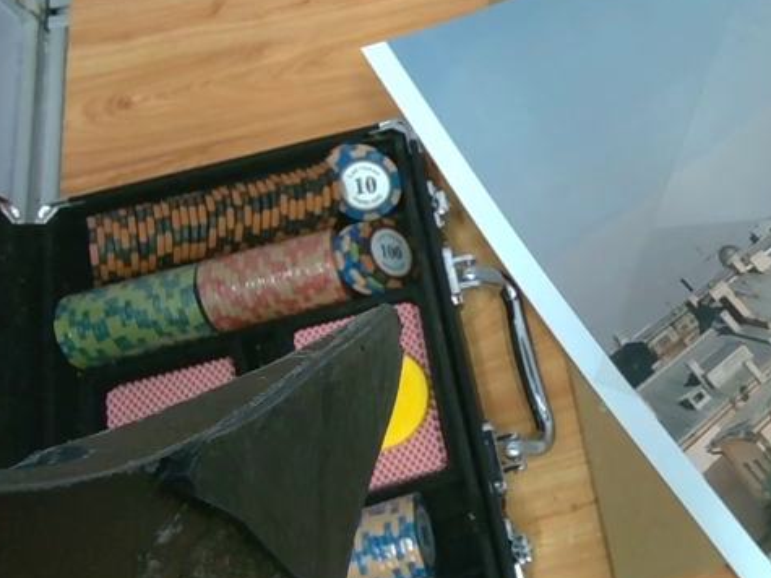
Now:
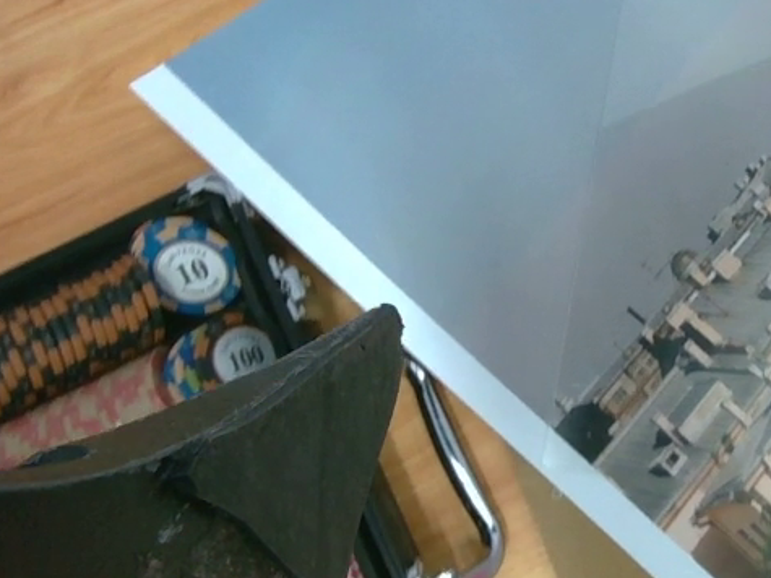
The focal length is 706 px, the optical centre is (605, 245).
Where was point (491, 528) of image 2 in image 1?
[545, 426]
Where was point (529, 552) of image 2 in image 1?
[571, 453]
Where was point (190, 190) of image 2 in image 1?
[380, 128]
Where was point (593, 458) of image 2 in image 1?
[636, 385]
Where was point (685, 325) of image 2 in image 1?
[723, 299]
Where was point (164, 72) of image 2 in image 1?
[385, 46]
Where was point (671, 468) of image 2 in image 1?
[696, 404]
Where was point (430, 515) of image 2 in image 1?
[499, 407]
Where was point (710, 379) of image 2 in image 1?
[737, 342]
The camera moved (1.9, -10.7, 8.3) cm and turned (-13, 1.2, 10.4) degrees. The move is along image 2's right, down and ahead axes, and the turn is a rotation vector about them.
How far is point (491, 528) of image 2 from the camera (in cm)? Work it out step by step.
Same point in image 1: (545, 426)
Lens distortion: small
With the camera's turn undone = (545, 426) rotated by (13, -1.2, -10.4) degrees = (551, 272)
Parallax in y = 272 − 528 = -256 px
Pixels from centre = 272 − 245 = 27 px
Depth = (focal length × move down − pixels from centre × move ahead) / parallax = (706 × (-10.7) − 27 × 8.3) / (-256) = (-7554.2 − 224.1) / (-256) = -7778.3 / (-256) = 30.4 cm
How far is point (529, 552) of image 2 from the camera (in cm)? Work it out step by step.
Same point in image 1: (571, 453)
Lens distortion: small
With the camera's turn undone = (571, 453) rotated by (13, -1.2, -10.4) degrees = (580, 292)
Parallax in y = 292 − 552 = -260 px
Pixels from centre = 292 − 245 = 47 px
Depth = (focal length × move down − pixels from centre × move ahead) / parallax = (706 × (-10.7) − 47 × 8.3) / (-260) = (-7554.2 − 390.1) / (-260) = -7944.3 / (-260) = 30.6 cm
